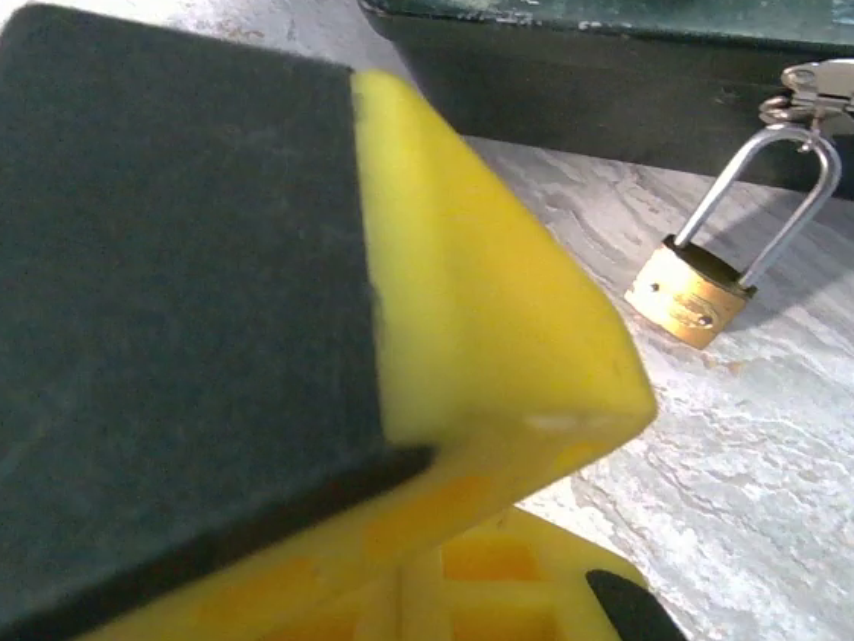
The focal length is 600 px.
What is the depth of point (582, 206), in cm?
21.5
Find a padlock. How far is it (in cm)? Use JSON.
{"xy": [688, 290], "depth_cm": 17.9}
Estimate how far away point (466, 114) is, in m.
0.213
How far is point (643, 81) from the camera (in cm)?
15.5
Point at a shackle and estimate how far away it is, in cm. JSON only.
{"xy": [780, 133], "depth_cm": 14.7}
